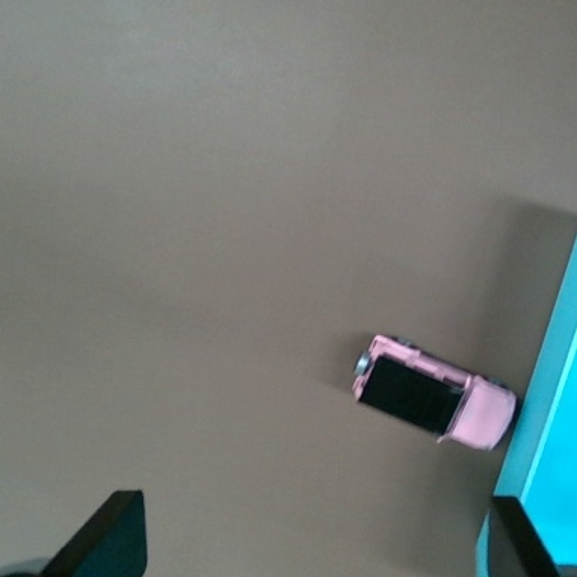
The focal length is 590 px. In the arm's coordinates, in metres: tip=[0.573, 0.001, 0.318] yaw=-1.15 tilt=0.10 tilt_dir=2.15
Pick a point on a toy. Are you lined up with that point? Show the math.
Toy: at (432, 394)
Going straight down, the gripper lands at: (380, 315)
Gap right in the picture ≈ 0.042 m
Gap up in the picture ≈ -0.054 m
Picture right, in the arm's axes = (cos(yaw), sin(yaw)) = (cos(-1.15), sin(-1.15)) = (0.408, -0.913)
Picture up, in the arm's axes = (-sin(yaw), cos(yaw)) = (0.913, 0.408)
Move = gap right · picture right + gap up · picture up = 0.042 · (0.408, -0.913) + (-0.054) · (0.913, 0.408) = (-0.032, -0.060) m
Target = tip + move = (0.573, 0.001) + (-0.032, -0.060) = (0.541, -0.059) m
Length of the move = √((-0.032)² + (-0.060)²) = 0.068 m
Lined up (within 0.02 m)? 0.068 ≥ 0.02, so no
